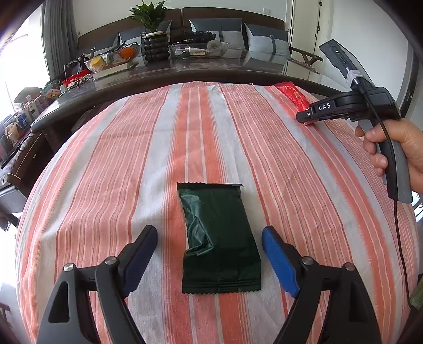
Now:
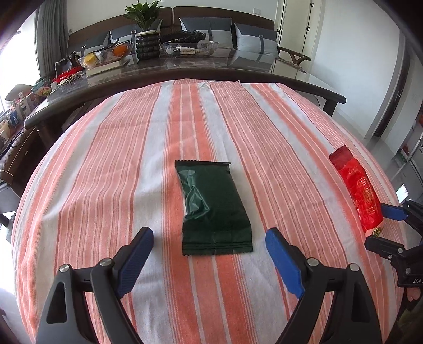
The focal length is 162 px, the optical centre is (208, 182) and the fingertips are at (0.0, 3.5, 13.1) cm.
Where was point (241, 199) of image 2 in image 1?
[251, 230]
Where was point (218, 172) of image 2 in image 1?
[226, 197]
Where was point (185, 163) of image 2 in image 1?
[188, 186]
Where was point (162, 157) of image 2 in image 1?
[165, 175]
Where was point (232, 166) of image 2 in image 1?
[243, 187]
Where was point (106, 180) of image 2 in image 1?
[104, 199]
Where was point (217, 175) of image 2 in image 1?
[225, 202]
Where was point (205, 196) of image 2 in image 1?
[210, 229]
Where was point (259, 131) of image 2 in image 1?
[275, 141]
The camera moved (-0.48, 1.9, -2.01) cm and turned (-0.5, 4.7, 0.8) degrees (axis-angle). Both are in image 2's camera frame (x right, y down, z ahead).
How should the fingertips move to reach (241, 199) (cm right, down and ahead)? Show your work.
Same point in image 1: (251, 230)
Lens distortion: small
With the camera's turn undone = (251, 230) rotated by (0.5, -4.7, -0.8) degrees = (238, 227)
Parallax in y = 227 - 199 = 28 px
Pixels from centre = 227 - 182 = 45 px
Depth = (focal length × move down - pixels from centre × move ahead) / parallax = (162 × 1.9 - 45 × (-2.01)) / 28 = (307.8 - (-90.45)) / 28 = 398.25 / 28 = 14.2 cm
Right of the camera = (x - centre x) × depth / focal length = (241 - 208) × 14.2 / 162 = 2.9 cm
Down from the camera = (y - centre y) × depth / focal length = (199 - 182) × 14.2 / 162 = 1.5 cm
Offset = (right, down, depth) - fingertips = (2.9, 1.5, 14.2) - (0.0, 3.5, 13.1) = (2.9, -2.0, 1.1) cm
Would closing now pinch that exact spot? no
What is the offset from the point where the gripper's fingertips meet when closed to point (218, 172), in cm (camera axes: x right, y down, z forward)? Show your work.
Same point in image 1: (226, 197)
Lens distortion: small
With the camera's turn undone = (226, 197) rotated by (0.5, -4.7, -0.8) degrees = (213, 195)
Parallax in y = 195 - 172 = 23 px
Pixels from centre = 195 - 182 = 13 px
Depth = (focal length × move down - pixels from centre × move ahead) / parallax = (162 × 1.9 - 13 × (-2.01)) / 23 = (307.8 - (-26.13)) / 23 = 333.93 / 23 = 14.5 cm
Right of the camera = (x - centre x) × depth / focal length = (218 - 208) × 14.5 / 162 = 0.9 cm
Down from the camera = (y - centre y) × depth / focal length = (172 - 182) × 14.5 / 162 = -0.9 cm
Offset = (right, down, depth) - fingertips = (0.9, -0.9, 14.5) - (0.0, 3.5, 13.1) = (0.9, -4.4, 1.4) cm
Would closing now pinch that exact spot? no
